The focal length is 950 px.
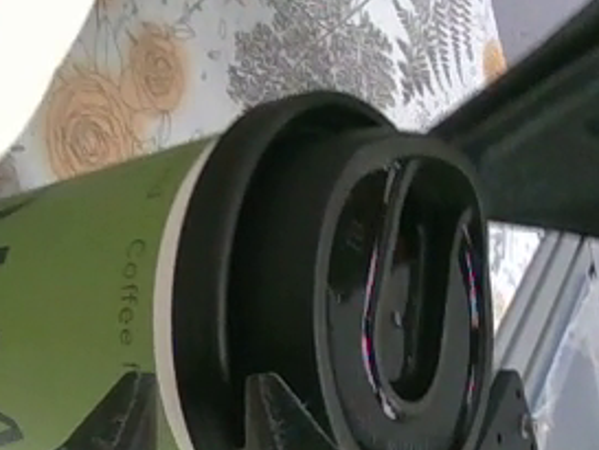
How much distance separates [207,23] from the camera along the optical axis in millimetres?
341

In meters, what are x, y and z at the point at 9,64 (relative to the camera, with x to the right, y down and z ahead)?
(-0.032, -0.018, 0.102)

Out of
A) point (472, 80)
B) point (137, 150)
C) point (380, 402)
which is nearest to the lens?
point (380, 402)

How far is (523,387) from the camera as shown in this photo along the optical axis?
572mm

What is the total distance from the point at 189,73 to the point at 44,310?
0.539 feet

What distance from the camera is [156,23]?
31.6 cm

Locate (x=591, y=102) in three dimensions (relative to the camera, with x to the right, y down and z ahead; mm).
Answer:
(59, -25, 200)

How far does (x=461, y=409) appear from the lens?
7.69 inches

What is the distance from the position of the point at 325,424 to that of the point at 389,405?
24 millimetres

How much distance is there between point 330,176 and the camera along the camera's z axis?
6.49 inches

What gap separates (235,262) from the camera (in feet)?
0.534

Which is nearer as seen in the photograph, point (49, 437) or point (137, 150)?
point (49, 437)

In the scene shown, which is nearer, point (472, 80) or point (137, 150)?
point (137, 150)

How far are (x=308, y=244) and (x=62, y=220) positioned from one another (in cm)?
5.6

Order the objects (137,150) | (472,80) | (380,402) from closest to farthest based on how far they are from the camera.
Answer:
(380,402)
(137,150)
(472,80)

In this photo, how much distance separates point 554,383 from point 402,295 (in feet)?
1.612

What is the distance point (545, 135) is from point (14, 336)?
0.384ft

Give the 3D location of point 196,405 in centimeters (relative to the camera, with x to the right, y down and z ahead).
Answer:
(-1.7, 3.0, 15.5)

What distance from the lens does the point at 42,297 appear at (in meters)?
0.182

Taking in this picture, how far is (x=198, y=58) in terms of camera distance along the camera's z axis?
0.335 metres

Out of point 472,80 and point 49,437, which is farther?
point 472,80

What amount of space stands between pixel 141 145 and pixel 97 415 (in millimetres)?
196

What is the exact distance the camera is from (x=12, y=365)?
7.40 inches
